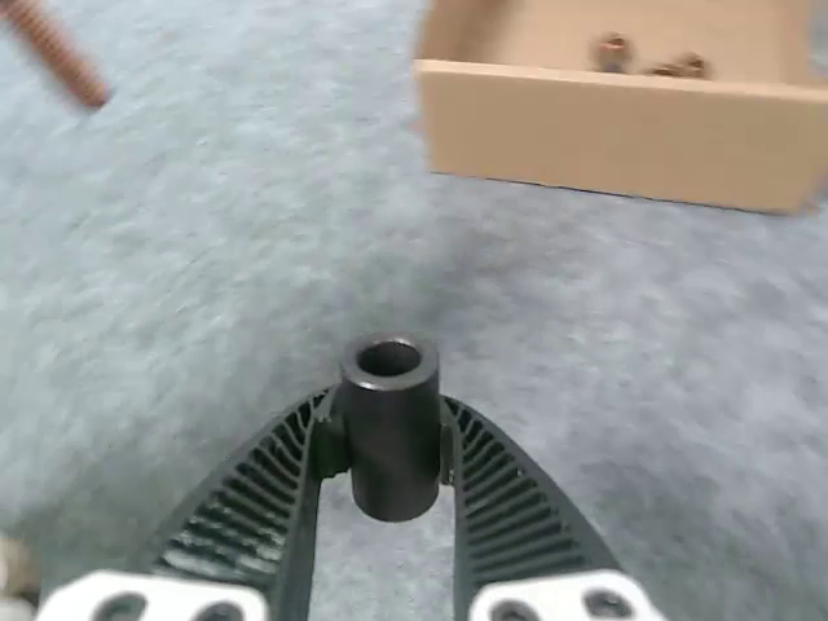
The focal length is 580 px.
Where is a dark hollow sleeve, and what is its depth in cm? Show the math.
Pixel: (391, 428)
Edge pixels: (383, 520), (386, 336)
Span in the image = √((386 - 383)² + (520 - 336)²) = 184 px
Actual span ≈ 4.1 cm
Depth = focal length · actual span / span in the image = 580 · 4.1 / 184 = 12.9 cm
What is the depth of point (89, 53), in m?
0.43
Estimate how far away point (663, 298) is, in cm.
26.9
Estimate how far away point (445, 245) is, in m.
0.30
